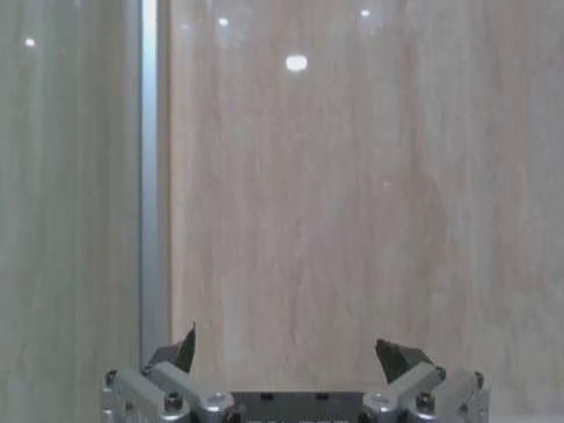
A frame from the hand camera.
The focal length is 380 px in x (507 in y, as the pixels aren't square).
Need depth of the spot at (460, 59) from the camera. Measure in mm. approx. 560 mm
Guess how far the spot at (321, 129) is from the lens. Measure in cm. approx. 56.5 cm
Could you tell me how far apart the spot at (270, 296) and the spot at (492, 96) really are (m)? approx. 0.387 m
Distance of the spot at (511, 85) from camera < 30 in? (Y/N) Y
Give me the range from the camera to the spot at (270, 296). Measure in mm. approx. 540 mm
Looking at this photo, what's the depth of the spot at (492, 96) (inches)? approx. 21.6 in
